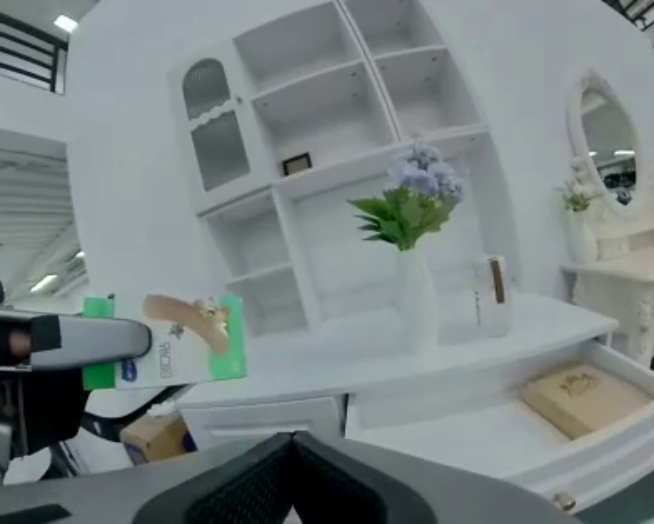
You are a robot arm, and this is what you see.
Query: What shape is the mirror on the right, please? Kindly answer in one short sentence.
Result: The mirror is oval.
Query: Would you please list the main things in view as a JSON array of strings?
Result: ["white cabinet with shelves", "open drawer", "tan box", "white vase", "blue-purple flowers with green leaves", "clear glass container", "small dark frame", "green and white package", "mirror with white frame", "white dressing table", "cardboard box", "gripper"]
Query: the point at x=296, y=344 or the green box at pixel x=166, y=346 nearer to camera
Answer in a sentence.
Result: Between the point at x=296, y=344 and the green box at pixel x=166, y=346, the one closer to the camera is the green box at pixel x=166, y=346.
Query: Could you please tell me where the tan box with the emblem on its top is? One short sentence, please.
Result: It is in the open white drawer.
